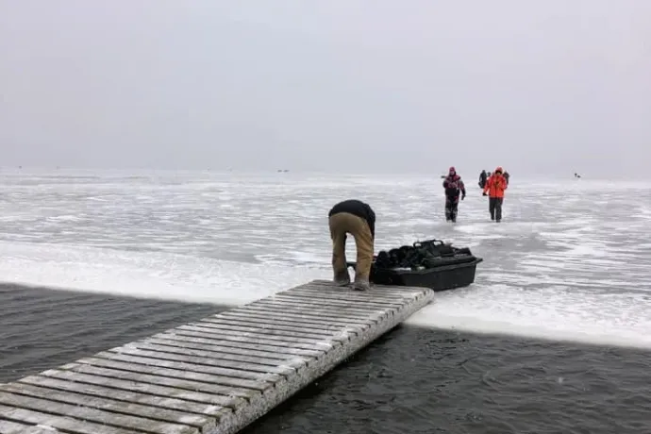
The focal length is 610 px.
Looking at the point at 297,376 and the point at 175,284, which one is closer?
the point at 297,376

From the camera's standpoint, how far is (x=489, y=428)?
4.14m

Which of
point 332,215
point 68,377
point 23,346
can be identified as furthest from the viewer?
point 332,215

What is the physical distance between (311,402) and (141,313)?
3.30m

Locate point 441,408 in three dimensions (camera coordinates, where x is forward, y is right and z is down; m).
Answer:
(4.48, 0.85, 1.40)

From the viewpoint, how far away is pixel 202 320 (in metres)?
6.05

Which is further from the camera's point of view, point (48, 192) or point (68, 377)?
point (48, 192)

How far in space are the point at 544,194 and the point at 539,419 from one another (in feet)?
111

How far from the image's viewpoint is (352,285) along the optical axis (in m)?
7.65

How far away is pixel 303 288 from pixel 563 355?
3.22 metres

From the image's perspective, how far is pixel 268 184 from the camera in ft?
168

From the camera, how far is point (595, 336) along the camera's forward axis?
20.2 ft

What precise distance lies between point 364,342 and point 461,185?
12697mm

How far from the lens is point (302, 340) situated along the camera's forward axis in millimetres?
5340

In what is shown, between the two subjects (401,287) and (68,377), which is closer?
(68,377)

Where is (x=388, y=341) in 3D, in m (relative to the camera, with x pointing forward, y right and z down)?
(6.18, 0.63, 1.25)

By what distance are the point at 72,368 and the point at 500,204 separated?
50.2 ft

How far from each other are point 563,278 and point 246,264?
16.5ft

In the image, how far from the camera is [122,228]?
1578cm

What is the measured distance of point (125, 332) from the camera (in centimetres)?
639

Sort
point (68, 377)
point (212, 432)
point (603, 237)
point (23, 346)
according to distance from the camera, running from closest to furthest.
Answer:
1. point (212, 432)
2. point (68, 377)
3. point (23, 346)
4. point (603, 237)

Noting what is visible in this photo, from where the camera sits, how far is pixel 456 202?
57.8ft

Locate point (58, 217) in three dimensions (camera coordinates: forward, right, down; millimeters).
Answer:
(18750, -8194, 14)
